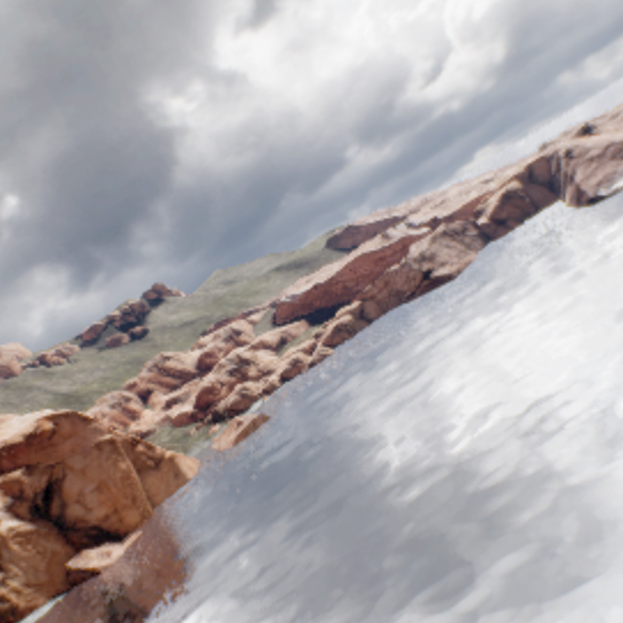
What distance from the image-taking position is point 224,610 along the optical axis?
2236 inches

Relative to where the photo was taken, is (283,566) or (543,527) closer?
(543,527)

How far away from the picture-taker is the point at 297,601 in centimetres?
5132

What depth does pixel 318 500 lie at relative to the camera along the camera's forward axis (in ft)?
225

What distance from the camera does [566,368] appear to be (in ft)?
212

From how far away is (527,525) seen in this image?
145 ft

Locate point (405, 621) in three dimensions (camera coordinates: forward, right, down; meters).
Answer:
(41.47, 5.26, 17.89)

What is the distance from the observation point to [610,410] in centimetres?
5241

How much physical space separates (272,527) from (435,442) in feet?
56.9

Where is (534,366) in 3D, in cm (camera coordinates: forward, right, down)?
(6979, 2060, 551)

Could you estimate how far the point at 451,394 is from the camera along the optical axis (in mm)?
75847

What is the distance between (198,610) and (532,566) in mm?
31007

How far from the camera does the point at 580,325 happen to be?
73.5m

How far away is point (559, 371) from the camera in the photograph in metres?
65.0

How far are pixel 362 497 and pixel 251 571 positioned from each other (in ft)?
37.0

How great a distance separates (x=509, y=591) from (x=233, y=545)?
36.6 m

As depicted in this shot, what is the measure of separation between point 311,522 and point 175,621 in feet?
46.4

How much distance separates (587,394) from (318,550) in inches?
948

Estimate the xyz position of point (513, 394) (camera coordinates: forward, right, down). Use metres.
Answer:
(65.95, 17.71, 7.67)
